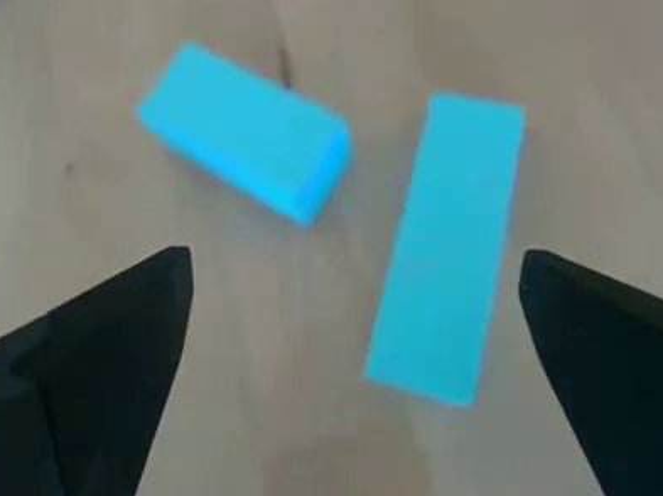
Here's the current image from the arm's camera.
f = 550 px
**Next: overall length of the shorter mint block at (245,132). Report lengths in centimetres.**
7.0 centimetres

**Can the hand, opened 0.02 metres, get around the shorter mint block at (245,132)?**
no

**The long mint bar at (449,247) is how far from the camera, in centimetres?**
16.6 centimetres

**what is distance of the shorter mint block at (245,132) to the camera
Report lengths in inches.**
7.0 inches

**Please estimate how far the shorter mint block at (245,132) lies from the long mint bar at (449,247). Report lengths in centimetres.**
7.3 centimetres

